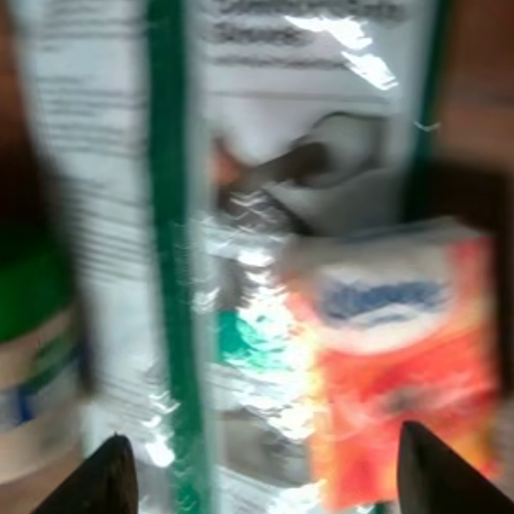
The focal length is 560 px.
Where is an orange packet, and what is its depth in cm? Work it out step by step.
Position in the image: (390, 296)
Edges: (308, 376), (491, 351)
Size in the image = sqrt((491 - 308)**2 + (376 - 351)**2) = 185 px
Physical size ~ 4.9 cm
Distance = focal length * physical size / size in the image = 560 * 4.9 / 185 = 14.8 cm
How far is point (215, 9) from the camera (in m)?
0.147
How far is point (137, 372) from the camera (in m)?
0.215
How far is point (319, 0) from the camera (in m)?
0.137
